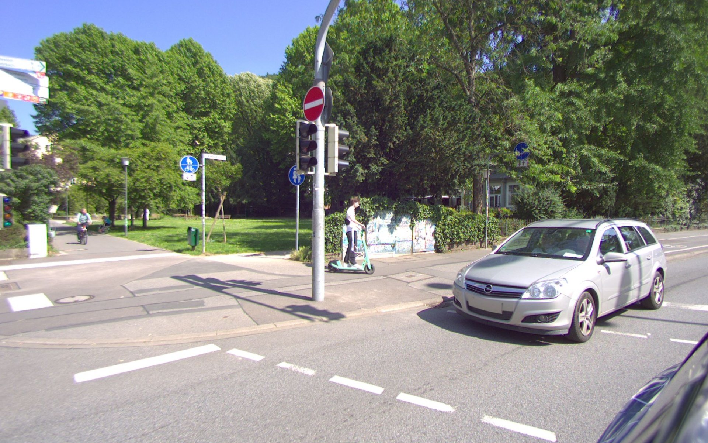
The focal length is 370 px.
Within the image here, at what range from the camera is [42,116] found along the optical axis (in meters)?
57.2

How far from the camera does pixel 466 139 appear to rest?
11.0 metres

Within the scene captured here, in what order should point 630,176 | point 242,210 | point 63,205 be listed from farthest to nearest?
point 242,210 → point 63,205 → point 630,176

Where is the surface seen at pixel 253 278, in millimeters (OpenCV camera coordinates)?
(-2206, 1343, 8407)

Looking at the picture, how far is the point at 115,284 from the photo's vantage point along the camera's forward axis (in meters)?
8.01

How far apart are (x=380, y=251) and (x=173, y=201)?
916 inches

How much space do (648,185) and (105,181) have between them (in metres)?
30.6

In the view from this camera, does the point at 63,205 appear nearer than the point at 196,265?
No

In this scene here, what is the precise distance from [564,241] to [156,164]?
2515 centimetres

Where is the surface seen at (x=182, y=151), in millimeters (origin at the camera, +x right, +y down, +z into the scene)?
(-29809, -11265, 65413)

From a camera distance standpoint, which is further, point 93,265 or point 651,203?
point 651,203

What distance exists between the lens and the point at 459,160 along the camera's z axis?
1221cm

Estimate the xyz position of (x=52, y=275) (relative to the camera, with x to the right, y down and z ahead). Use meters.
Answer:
(-7.29, 1.39, 9.01)

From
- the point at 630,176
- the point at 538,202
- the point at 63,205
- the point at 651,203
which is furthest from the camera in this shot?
the point at 63,205

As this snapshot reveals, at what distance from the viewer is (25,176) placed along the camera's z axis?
1363cm

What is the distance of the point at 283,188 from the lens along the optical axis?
67368mm

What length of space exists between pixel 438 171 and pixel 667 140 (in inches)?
627

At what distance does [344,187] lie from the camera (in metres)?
13.1

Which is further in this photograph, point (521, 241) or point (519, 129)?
point (519, 129)

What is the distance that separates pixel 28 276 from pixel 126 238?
1191 cm

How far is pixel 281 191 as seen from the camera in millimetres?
68485

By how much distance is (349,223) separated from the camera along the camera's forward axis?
30.7 ft

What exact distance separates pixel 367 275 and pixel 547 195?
40.7 ft
